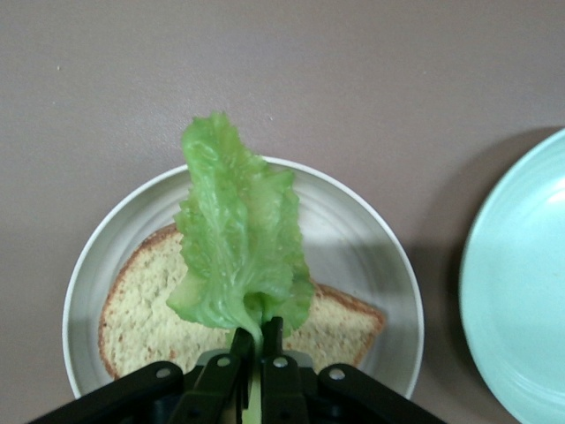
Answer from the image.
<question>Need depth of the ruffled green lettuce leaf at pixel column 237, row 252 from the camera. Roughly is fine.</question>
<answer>Roughly 0.13 meters.</answer>
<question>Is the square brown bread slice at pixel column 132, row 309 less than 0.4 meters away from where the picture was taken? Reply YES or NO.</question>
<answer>YES.</answer>
